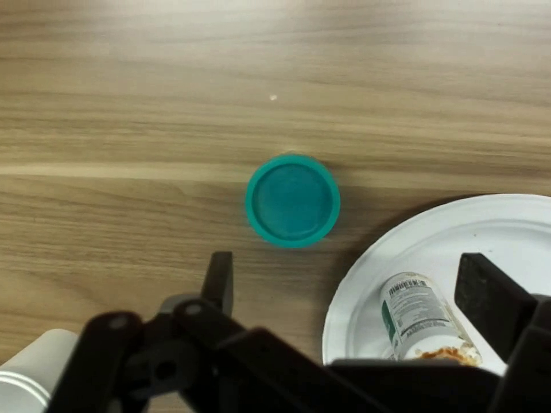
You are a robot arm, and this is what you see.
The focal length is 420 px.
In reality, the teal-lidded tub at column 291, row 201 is 0.05 m wide.
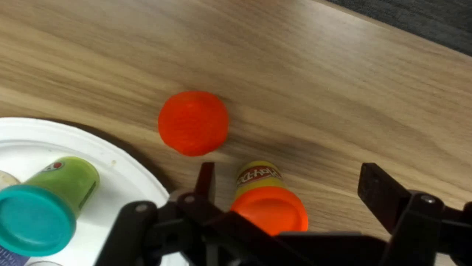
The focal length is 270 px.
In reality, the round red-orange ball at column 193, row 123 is 0.04 m wide.
